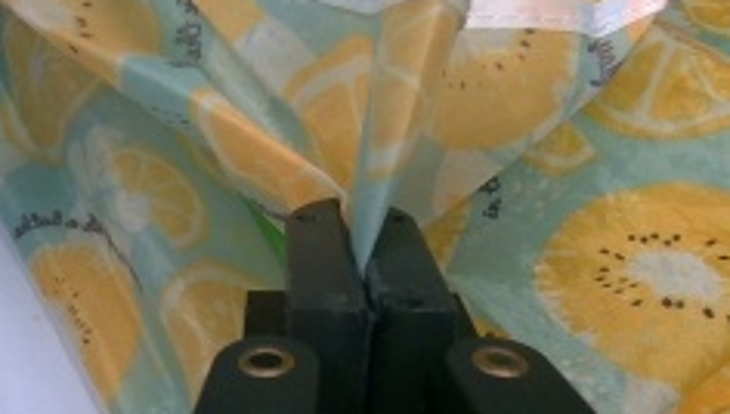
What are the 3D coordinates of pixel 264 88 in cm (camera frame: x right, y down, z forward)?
(-1.9, -2.2, 12.5)

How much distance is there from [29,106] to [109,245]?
52 mm

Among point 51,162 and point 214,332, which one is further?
point 51,162

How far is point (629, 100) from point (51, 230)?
151 mm

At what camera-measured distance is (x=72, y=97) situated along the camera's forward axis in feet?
0.553

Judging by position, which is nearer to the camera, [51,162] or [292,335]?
[292,335]

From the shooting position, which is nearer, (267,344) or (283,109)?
(267,344)

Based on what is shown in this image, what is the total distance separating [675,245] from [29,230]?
0.506ft

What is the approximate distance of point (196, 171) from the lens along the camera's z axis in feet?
0.520

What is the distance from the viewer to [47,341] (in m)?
0.161

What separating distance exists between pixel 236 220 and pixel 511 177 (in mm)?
65

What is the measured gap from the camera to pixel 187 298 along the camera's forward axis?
0.140 m

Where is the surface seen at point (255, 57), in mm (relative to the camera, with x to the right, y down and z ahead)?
(-22, -29, 129)

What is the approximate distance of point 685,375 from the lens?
121 mm

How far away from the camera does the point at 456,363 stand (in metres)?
0.068

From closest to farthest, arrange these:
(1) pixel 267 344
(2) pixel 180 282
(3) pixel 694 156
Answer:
1. (1) pixel 267 344
2. (2) pixel 180 282
3. (3) pixel 694 156

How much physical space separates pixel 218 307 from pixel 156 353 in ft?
0.072

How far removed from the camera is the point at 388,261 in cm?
8.6

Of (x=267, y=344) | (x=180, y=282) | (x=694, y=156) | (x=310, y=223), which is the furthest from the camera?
(x=694, y=156)

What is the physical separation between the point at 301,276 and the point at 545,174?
0.099 meters

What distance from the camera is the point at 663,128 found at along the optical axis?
6.77 inches

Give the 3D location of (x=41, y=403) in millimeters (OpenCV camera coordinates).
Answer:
(-78, 47, 153)

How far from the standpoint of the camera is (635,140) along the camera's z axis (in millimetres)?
170
